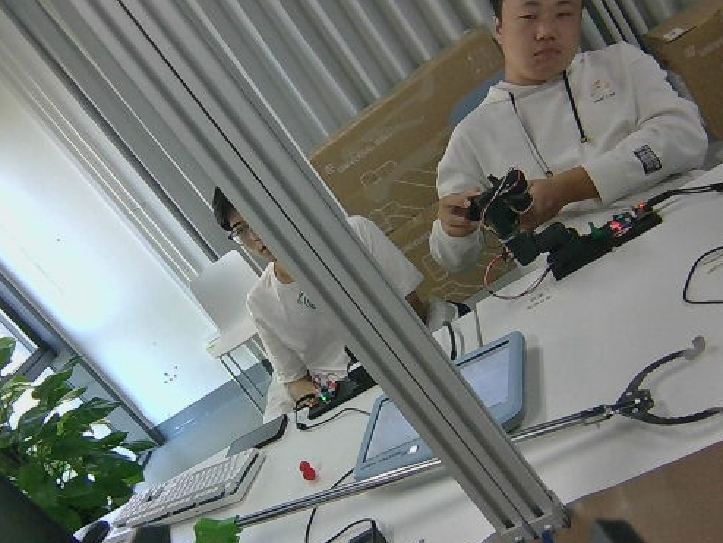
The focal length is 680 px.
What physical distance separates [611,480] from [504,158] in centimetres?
91.9

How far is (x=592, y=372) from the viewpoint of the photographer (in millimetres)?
945

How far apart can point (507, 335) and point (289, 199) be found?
64.7 centimetres

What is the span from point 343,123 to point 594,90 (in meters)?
2.003

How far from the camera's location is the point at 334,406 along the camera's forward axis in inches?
53.19

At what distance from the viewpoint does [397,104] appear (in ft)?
9.616

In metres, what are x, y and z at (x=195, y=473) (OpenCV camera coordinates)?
(-0.363, 0.441, 1.459)

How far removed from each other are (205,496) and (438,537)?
2.029 ft

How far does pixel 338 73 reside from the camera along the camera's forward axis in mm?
3339

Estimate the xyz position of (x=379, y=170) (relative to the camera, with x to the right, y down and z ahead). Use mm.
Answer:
(79, -443, 3010)

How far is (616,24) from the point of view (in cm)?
311.4

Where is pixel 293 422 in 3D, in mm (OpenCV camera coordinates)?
(-143, 317, 1415)

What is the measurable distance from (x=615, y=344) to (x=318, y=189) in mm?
599

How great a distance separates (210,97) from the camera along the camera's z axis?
1.669 feet

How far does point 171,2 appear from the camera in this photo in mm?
498

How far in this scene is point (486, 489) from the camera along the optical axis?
0.633 metres

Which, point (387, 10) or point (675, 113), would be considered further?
point (387, 10)

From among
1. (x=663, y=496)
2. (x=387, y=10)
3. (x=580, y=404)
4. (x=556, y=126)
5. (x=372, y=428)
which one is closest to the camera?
(x=663, y=496)

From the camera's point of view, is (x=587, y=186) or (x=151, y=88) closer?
(x=151, y=88)

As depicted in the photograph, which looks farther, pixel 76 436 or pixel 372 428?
pixel 76 436

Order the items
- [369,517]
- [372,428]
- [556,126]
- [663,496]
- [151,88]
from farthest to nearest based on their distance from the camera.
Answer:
[556,126] → [372,428] → [369,517] → [663,496] → [151,88]

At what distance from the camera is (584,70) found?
1518 millimetres

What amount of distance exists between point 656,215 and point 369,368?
2.554 feet
